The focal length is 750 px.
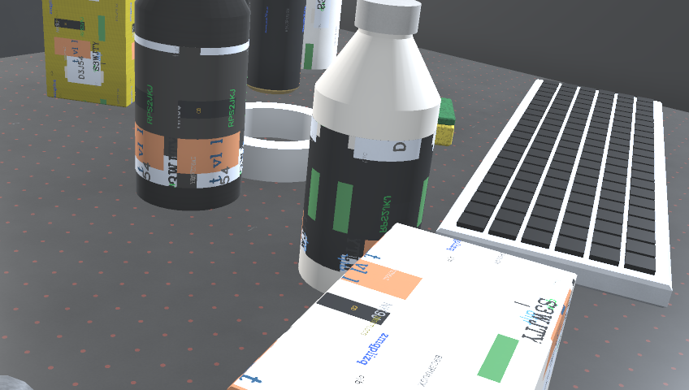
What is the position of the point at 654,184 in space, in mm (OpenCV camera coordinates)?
(221, -8, 535)

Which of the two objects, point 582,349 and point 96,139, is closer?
point 582,349

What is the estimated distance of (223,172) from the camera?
456 mm

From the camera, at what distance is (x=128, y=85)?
621 millimetres

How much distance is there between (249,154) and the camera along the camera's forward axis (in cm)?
50.4

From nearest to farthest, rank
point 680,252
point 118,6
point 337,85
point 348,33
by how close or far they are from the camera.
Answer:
point 337,85 → point 680,252 → point 118,6 → point 348,33

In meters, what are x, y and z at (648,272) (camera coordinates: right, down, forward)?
(0.166, 0.042, 0.410)

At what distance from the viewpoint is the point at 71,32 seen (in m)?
0.603

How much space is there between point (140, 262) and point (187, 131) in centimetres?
8.5

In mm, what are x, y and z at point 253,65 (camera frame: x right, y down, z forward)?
(-84, -120, 695)

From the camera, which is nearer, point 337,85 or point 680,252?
point 337,85

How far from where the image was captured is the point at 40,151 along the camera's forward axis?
51.7cm

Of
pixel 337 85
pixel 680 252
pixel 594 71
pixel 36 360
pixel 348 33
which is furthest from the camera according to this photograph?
pixel 348 33

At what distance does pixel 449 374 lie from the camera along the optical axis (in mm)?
206

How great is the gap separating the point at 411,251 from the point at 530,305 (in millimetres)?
48

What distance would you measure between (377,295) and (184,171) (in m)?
0.234

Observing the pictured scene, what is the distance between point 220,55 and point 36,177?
0.498 ft

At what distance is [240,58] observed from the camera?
1.437 ft

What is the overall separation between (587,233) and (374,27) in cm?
19.2

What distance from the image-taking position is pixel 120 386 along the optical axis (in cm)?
30.1

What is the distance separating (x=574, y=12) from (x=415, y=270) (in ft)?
2.201

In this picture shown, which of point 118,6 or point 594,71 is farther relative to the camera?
point 594,71

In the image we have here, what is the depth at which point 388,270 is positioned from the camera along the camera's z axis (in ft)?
0.844
